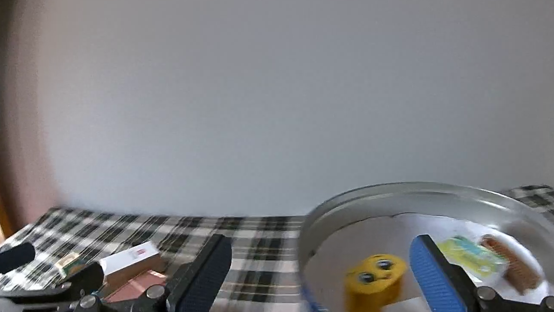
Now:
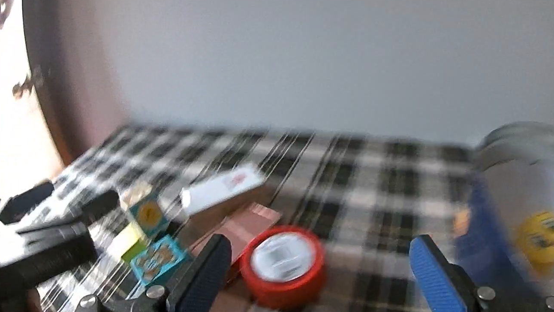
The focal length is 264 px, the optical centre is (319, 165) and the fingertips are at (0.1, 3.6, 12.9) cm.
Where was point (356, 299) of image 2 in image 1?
out of view
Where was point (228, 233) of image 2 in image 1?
[134, 288]
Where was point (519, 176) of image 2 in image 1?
[380, 228]
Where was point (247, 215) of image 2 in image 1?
[145, 277]
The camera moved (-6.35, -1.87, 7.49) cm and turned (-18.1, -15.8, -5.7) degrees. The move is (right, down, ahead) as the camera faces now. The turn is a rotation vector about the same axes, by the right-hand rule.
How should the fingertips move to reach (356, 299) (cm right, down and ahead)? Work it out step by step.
Same point in image 1: out of view, so can't triangulate
Depth by eye ~ 15.9 cm
Right of the camera ~ 2.5 cm
Down from the camera ~ 8.9 cm
Offset = (right, down, depth) - fingertips = (2.5, 8.9, 15.9) - (0.1, 3.6, 12.9) = (2.4, 5.3, 3.0) cm
Would the fingertips close on that exact spot? no
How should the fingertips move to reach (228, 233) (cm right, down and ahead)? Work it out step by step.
Same point in image 1: (134, 288)
Lens distortion: too large to triangulate
Depth by eye ~ 19.3 cm
Right of the camera ~ -7.1 cm
Down from the camera ~ 5.3 cm
Offset = (right, down, depth) - fingertips = (-7.1, 5.3, 19.3) - (0.1, 3.6, 12.9) = (-7.2, 1.7, 6.4) cm
Would the fingertips close on that exact spot? no
